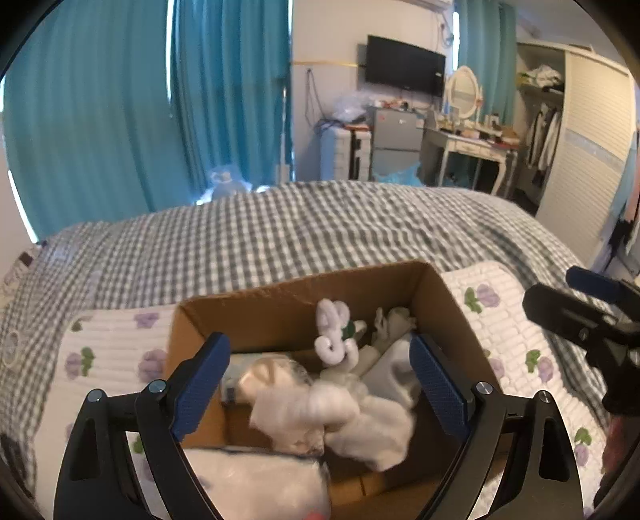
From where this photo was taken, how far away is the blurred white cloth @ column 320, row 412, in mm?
154

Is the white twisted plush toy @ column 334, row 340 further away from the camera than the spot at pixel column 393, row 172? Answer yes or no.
no

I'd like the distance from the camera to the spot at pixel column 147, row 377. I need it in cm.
22

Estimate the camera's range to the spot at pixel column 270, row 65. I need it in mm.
1405

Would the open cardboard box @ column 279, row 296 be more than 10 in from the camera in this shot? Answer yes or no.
no

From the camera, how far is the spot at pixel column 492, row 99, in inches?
59

